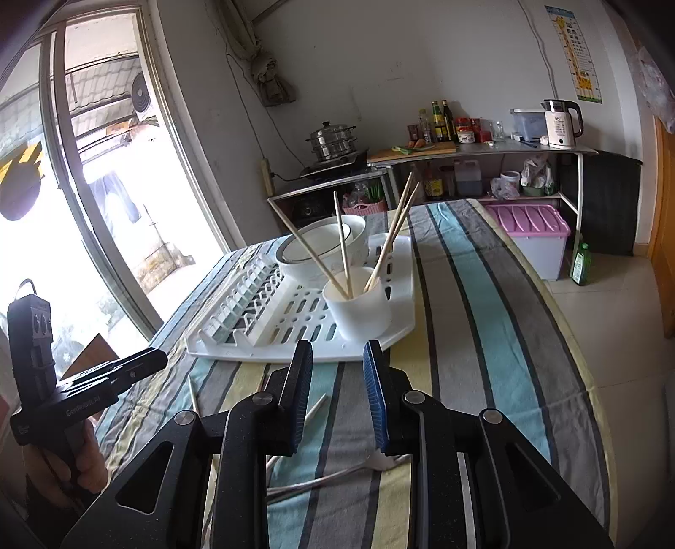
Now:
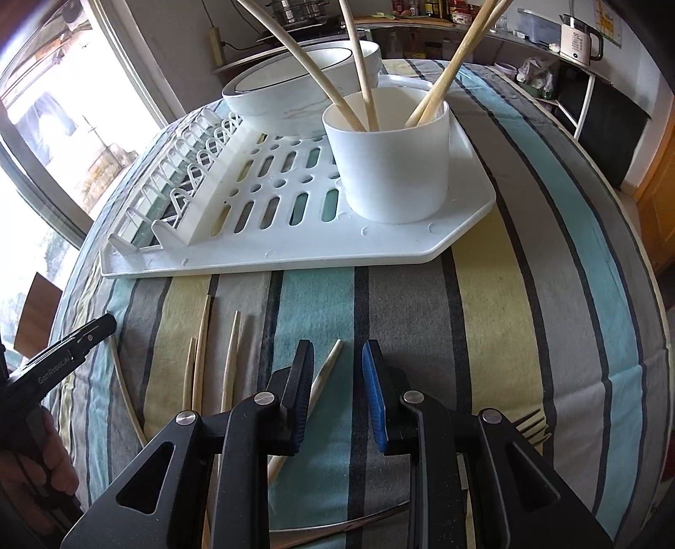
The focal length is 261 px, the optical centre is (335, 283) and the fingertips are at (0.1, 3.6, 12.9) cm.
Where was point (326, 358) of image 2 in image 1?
[316, 403]
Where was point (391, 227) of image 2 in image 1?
[356, 344]
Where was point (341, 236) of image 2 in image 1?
[333, 348]
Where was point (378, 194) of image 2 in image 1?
[349, 328]
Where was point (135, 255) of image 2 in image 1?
[215, 346]
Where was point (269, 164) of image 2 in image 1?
[303, 305]
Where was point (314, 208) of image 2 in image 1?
[323, 333]
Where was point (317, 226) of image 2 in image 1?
[322, 343]
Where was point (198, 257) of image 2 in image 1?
[259, 353]
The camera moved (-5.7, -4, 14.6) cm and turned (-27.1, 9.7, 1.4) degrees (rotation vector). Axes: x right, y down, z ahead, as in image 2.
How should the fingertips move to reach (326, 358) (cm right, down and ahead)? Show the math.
Match in image 1: (316, 403)
Lens distortion: too large to triangulate
Estimated depth: about 12.9 cm
Right of the camera = (x - centre x) * depth / focal length = (326 - 335) * 12.9 / 261 = -0.4 cm
Down from the camera = (y - centre y) * depth / focal length = (358 - 283) * 12.9 / 261 = 3.7 cm
From the fingertips = (right, down, depth) - fingertips = (-0.4, 3.7, 12.9) - (0.1, 3.6, 12.9) = (-0.5, 0.1, 0.0) cm
Would closing now pinch that exact spot? yes
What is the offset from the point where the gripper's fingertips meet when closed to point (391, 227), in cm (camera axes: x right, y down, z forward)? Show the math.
Match in image 1: (356, 344)
Lens distortion: small
With the camera's turn undone = (356, 344) rotated by (27.1, -9.7, -1.4) degrees = (311, 218)
Parallax in x = 311 - 391 = -80 px
Pixels from centre = 311 - 335 = -24 px
Depth = (focal length * move right - pixels from centre * move ahead) / parallax = (261 * (-5.7) - (-24) * 14.6) / (-80) = (-1487.7 - (-350.4)) / (-80) = -1137.3 / (-80) = 14.2 cm
Right of the camera = (x - centre x) * depth / focal length = (391 - 335) * 14.2 / 261 = 3.0 cm
Down from the camera = (y - centre y) * depth / focal length = (227 - 283) * 14.2 / 261 = -3.0 cm
From the fingertips = (right, down, depth) - fingertips = (3.0, -3.0, 14.2) - (0.1, 3.6, 12.9) = (2.9, -6.6, 1.3) cm
Would closing now pinch that exact spot? no
